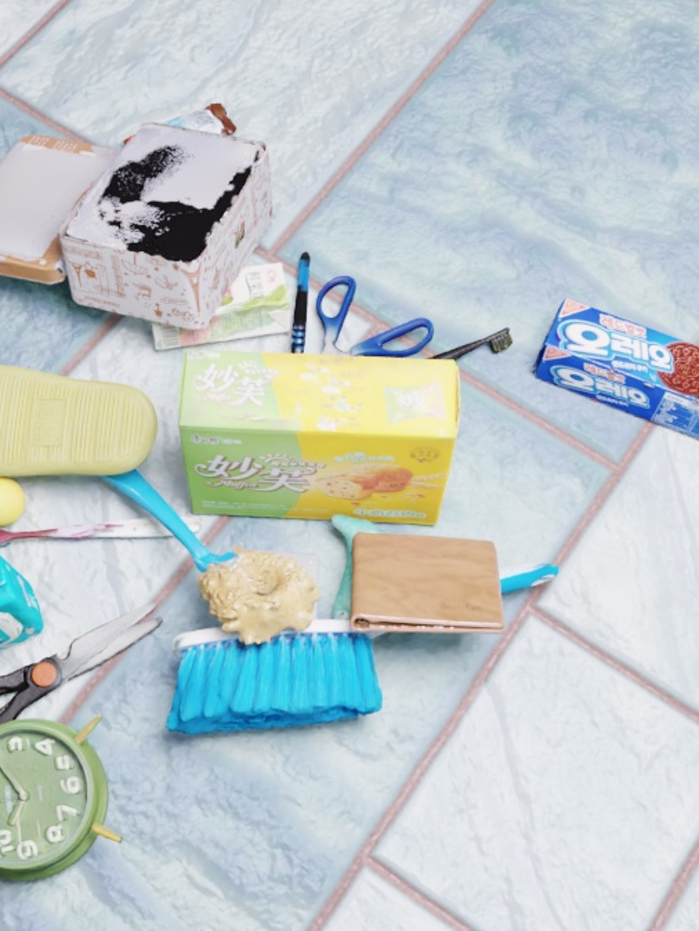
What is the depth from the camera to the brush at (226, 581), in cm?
98.8
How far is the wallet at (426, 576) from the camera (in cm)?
96.1
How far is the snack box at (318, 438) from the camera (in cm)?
99.6
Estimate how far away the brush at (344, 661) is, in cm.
96.4
